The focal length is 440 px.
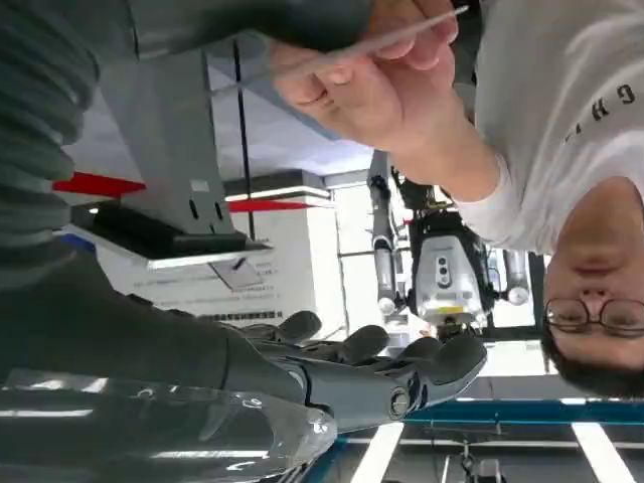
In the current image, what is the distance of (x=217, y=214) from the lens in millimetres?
1133

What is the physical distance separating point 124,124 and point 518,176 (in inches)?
35.41

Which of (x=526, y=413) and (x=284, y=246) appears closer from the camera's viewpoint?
(x=526, y=413)

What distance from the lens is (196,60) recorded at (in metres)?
1.191

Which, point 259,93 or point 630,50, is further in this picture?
point 259,93

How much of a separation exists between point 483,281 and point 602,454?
5.760 feet

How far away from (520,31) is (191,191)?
783 millimetres

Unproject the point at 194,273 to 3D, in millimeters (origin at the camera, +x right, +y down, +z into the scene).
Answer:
(-1501, 379, 5330)

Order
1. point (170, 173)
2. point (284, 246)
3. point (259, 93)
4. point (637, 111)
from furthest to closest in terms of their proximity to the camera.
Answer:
point (284, 246)
point (259, 93)
point (170, 173)
point (637, 111)

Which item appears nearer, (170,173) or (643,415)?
(170,173)

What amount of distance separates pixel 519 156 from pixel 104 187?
0.886m

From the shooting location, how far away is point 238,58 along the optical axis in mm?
2271

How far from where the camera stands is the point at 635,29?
68.1 centimetres

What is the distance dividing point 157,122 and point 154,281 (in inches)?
187.55

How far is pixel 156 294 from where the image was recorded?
17.829 feet

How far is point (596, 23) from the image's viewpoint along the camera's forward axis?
26.98 inches

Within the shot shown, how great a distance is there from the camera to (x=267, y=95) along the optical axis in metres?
2.822

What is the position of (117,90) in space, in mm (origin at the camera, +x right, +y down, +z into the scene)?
(-489, -364, 1088)

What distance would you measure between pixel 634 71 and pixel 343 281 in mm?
5217

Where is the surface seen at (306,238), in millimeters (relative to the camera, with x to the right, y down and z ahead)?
(-167, -29, 5064)

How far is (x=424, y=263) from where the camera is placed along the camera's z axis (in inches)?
71.69

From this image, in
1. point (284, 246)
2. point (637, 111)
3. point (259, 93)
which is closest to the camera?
point (637, 111)

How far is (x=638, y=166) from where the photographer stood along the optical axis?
66.1cm
